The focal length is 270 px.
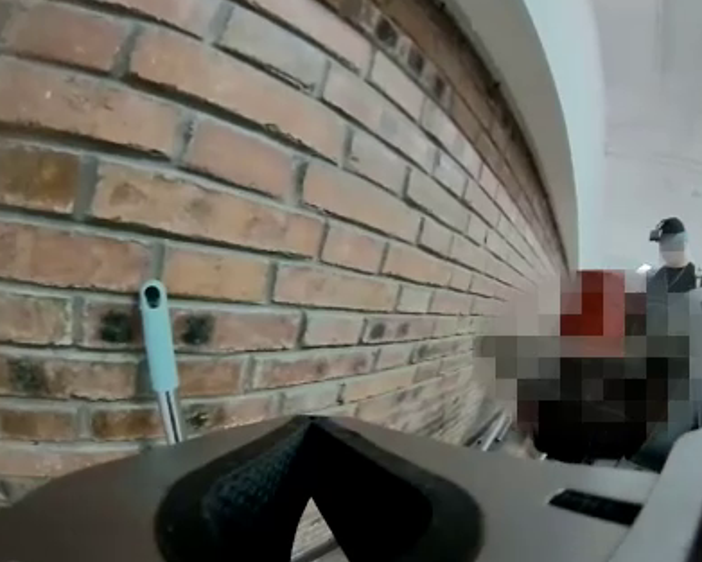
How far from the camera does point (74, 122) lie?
122 mm

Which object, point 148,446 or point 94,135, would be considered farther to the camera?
point 148,446

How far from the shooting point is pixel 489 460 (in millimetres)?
70

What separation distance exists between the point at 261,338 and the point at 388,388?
13.50 inches

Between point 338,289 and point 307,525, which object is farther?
point 307,525

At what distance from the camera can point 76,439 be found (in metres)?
0.168

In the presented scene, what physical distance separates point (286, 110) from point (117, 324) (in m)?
0.262

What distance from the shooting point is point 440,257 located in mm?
522

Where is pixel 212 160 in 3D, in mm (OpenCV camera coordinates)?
(-119, -108, 208)

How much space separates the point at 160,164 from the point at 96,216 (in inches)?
2.69

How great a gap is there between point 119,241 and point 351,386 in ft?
1.306

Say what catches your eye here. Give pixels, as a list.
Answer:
- person (672, 261)
- handle (157, 354)

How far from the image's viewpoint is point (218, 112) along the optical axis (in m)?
0.198

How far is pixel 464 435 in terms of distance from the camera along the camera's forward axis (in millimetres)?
1329

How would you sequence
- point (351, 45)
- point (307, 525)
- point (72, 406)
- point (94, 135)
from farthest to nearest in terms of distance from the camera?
point (307, 525) > point (351, 45) > point (72, 406) > point (94, 135)

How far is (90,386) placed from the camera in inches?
6.90

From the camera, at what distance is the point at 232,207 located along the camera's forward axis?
9.19 inches

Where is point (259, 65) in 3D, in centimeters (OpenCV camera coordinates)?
(-7.9, -20.6, 20.7)
